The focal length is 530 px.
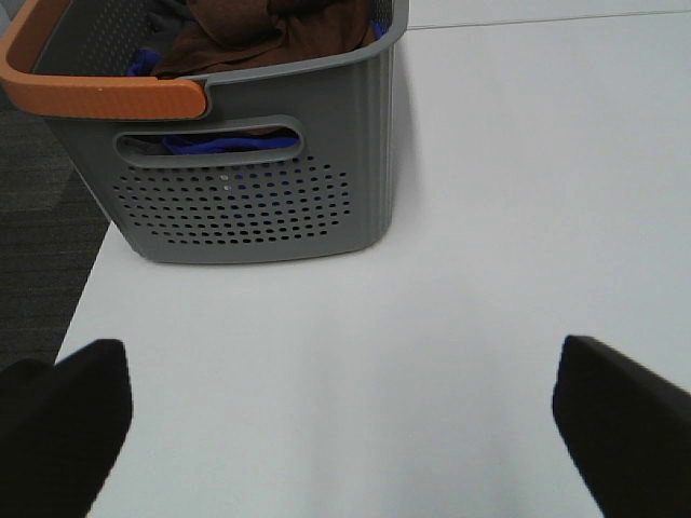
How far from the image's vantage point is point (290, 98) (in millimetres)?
315

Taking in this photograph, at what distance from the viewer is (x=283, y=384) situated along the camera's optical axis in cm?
38.3

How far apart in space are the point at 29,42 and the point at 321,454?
0.33 m

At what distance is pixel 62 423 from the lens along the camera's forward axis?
93mm

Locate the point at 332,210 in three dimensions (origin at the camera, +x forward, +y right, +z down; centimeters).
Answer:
(40.3, -0.9, -1.9)

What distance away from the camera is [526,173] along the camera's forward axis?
0.50 metres

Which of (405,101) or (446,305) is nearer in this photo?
(446,305)

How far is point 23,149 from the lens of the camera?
1756 mm

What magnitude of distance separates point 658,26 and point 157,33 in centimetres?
58.0

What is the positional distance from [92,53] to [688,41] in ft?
2.09

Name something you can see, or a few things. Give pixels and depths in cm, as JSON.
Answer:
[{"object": "grey basket", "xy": [254, 206], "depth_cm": 39.0}, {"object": "orange handle", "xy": [98, 91], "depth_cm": 30.3}, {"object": "white table", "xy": [486, 216], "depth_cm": 47.1}, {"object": "towel", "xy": [271, 26], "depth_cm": 51.2}]

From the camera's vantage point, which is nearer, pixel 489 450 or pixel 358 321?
pixel 489 450

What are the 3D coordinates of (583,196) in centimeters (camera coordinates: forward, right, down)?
(47.7, 21.4, -3.4)

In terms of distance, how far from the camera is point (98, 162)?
14.28 inches

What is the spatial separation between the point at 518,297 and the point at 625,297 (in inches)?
3.07

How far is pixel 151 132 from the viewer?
0.33m

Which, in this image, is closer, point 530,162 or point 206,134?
point 206,134

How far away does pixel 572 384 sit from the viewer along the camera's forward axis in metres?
0.11
